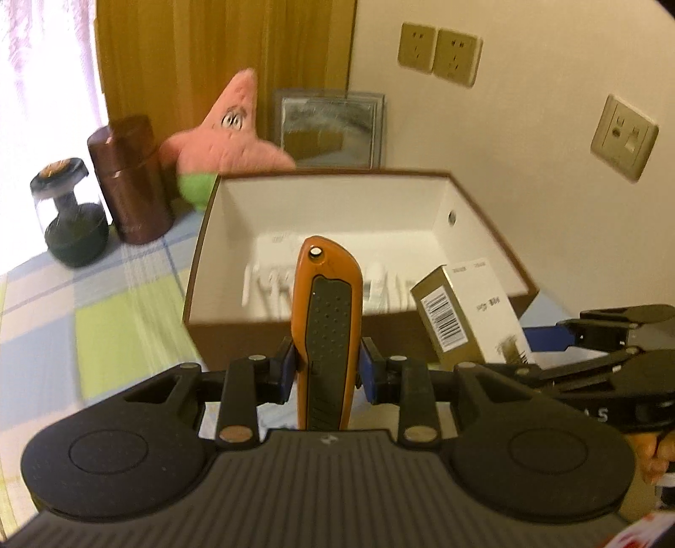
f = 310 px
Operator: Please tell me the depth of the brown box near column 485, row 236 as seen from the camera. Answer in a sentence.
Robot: Relative to the camera, the brown box near column 485, row 236 sits at a depth of 37.2 centimeters.
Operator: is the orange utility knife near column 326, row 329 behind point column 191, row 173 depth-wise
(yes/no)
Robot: No.
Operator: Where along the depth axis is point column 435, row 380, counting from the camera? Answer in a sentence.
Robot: Seen from the camera, point column 435, row 380 lies at a depth of 9.1 centimeters.
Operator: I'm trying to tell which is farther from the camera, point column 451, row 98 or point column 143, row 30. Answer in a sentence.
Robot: Ranking point column 451, row 98 and point column 143, row 30 by depth, the farther comes out as point column 451, row 98.
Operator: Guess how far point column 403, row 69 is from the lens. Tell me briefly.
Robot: Point column 403, row 69 sits 50.0 centimeters from the camera.
